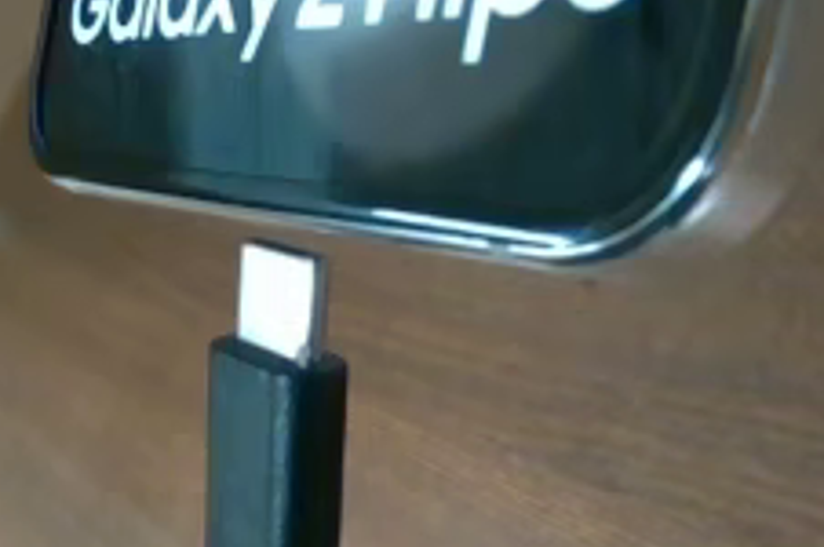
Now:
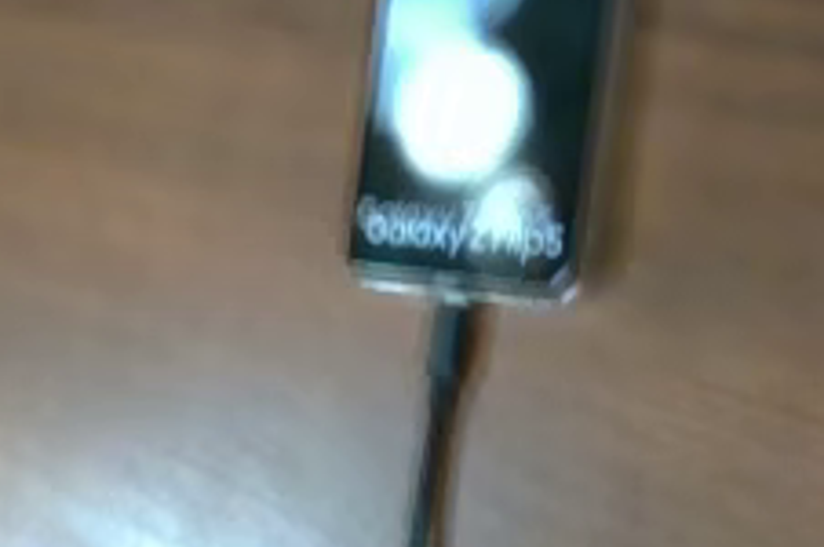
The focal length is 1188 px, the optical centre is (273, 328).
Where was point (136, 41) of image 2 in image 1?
[425, 436]
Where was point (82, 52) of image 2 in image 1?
[366, 426]
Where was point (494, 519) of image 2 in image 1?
out of view
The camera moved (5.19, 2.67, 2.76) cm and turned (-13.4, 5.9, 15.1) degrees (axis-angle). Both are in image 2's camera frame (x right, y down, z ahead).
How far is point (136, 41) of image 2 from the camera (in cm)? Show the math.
In image 1: (425, 436)
Lens distortion: small
Without the rotation = (425, 436) rotated by (13.4, -5.9, -15.1) degrees = (290, 132)
Parallax in x = 290 − 136 = 154 px
Pixels from centre = 290 − 273 = 17 px
Depth = (focal length × move right − pixels from centre × move ahead) ÷ parallax = (1188 × 5.19 − 17 × 2.76) ÷ 154 = (6165.72 − 46.92) ÷ 154 = 6118.8 ÷ 154 = 39.7 cm
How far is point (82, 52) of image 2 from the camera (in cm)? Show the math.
In image 1: (366, 426)
Lens distortion: small
Without the rotation = (366, 426) rotated by (13.4, -5.9, -15.1) degrees = (230, 138)
Parallax in x = 230 − 82 = 148 px
Pixels from centre = 230 − 273 = -43 px
Depth = (focal length × move right − pixels from centre × move ahead) ÷ parallax = (1188 × 5.19 − (-43) × 2.76) ÷ 148 = (6165.72 − (-118.68)) ÷ 148 = 6284.4 ÷ 148 = 42.5 cm
